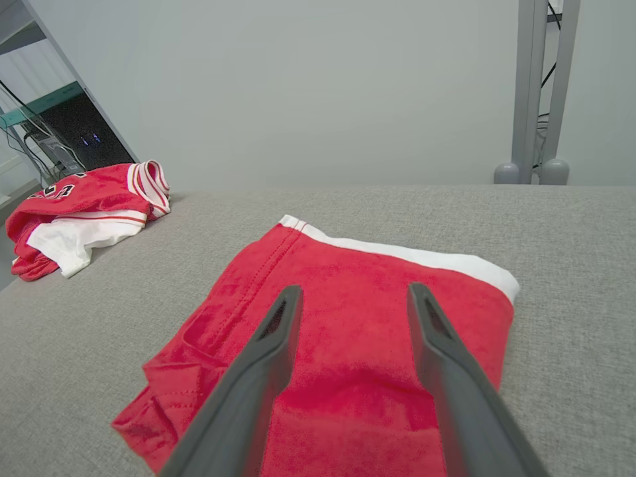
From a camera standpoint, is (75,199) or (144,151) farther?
(144,151)

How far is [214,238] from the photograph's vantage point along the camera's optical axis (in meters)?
0.35

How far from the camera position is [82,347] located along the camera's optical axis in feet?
0.91

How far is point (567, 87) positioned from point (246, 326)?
0.54 metres

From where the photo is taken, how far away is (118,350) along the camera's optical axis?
25.7 cm

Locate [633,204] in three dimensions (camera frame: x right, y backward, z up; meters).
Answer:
(0.243, -0.226, 0.028)

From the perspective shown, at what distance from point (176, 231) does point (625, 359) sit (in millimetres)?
418

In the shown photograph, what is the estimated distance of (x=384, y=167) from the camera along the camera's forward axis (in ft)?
2.13

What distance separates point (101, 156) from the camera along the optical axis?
1655 mm

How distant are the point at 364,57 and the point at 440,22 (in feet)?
0.41

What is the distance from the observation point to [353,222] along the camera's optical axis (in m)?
0.30

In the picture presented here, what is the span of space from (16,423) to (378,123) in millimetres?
597

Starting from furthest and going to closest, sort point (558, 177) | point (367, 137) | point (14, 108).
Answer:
point (14, 108), point (367, 137), point (558, 177)

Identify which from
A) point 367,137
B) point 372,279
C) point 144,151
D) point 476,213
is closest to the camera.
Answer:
point 372,279

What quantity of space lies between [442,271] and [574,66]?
45.5 centimetres

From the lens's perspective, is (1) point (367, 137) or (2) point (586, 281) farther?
(1) point (367, 137)

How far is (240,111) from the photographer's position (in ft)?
2.39

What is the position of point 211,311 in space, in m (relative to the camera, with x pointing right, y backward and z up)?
(-0.060, -0.187, -0.041)

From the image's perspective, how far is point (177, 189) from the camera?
40.28 inches

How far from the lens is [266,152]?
0.77 meters

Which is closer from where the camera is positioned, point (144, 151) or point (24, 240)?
point (24, 240)

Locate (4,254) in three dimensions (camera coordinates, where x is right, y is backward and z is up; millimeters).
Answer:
(-1659, -1828, -88)

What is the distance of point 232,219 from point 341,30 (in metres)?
0.36
